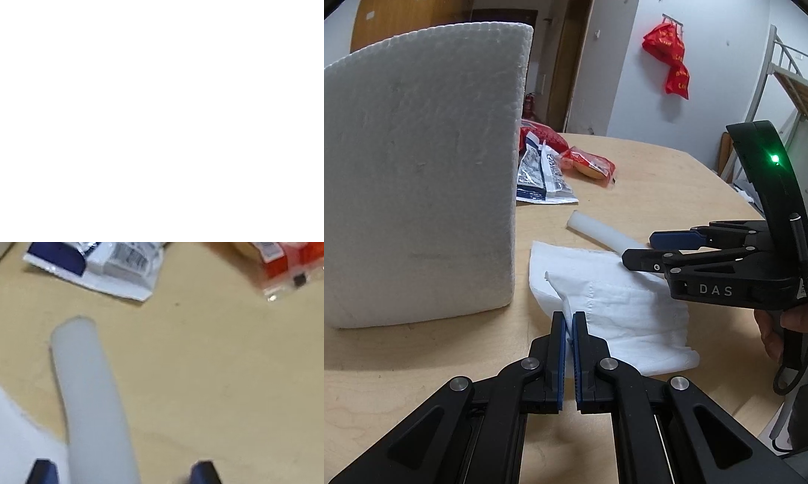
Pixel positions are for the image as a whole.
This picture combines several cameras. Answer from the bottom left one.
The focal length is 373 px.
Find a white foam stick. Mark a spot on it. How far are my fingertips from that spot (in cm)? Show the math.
Where the fingertips would meet: at (126, 476), depth ~ 12.9 cm
White foam stick: at (97, 441), depth ~ 13.6 cm
Ahead = object depth - fingertip depth = 13.6 - 12.9 = 0.7 cm
Right of the fingertips ~ -1.0 cm
Down from the fingertips ~ -1.2 cm
Total distance = sqrt(ahead**2 + right**2 + down**2) = sqrt(0.7**2 + (-1.0)**2 + (-1.2)**2) = 1.7 cm
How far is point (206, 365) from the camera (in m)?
0.159
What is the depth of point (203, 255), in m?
0.206
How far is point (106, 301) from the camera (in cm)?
18.7
